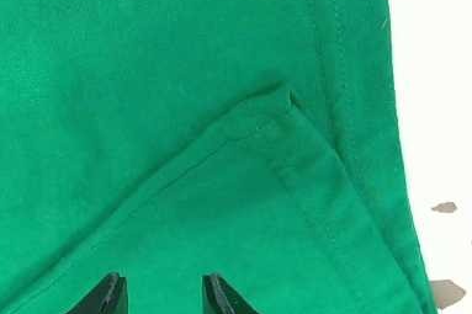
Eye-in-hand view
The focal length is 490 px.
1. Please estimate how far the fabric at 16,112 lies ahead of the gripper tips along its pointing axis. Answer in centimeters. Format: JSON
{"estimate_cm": 5.1}
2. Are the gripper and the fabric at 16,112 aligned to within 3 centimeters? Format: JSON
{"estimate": false}
